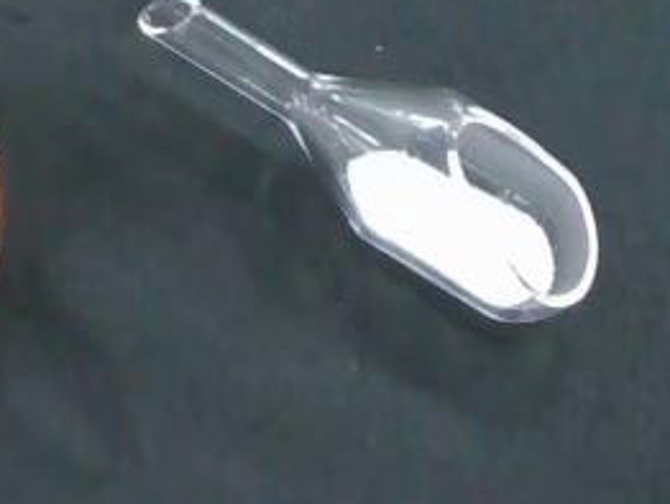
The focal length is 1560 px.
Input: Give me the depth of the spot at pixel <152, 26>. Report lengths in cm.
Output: 31.5
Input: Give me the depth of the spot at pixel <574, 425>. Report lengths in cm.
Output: 33.0
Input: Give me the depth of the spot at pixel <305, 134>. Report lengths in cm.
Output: 31.7
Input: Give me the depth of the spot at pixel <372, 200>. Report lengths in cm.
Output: 31.9
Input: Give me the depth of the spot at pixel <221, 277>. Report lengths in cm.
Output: 30.7
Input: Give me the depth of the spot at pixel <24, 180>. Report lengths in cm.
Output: 29.6
